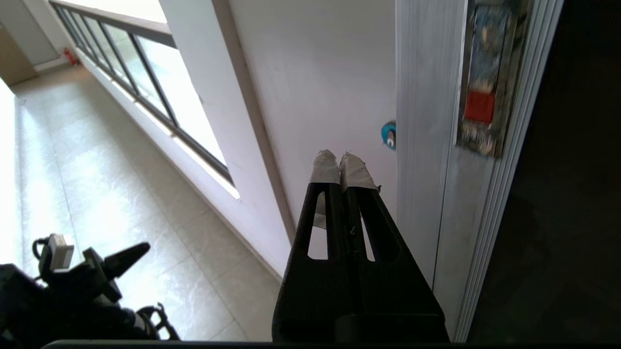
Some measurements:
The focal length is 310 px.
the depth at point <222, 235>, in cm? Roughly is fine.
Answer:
210 cm
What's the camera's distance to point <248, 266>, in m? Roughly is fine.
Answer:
1.86 m
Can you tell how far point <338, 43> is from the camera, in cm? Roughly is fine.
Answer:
50 cm
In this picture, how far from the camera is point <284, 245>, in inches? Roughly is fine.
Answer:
49 in
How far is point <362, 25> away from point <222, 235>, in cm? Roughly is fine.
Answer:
190 cm
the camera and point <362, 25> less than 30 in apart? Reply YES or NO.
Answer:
YES
